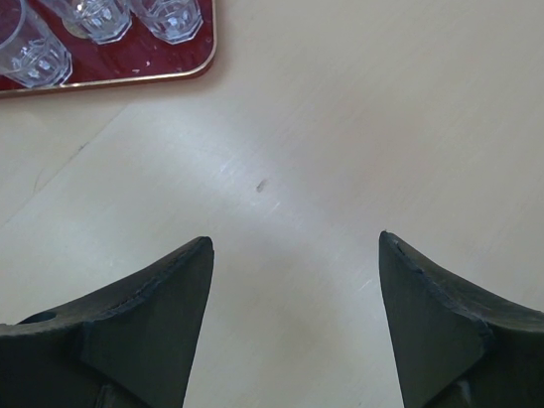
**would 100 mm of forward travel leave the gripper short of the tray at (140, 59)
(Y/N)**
Y

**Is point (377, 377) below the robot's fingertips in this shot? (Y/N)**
Y

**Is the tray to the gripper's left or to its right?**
Left

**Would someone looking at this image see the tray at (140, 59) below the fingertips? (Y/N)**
N

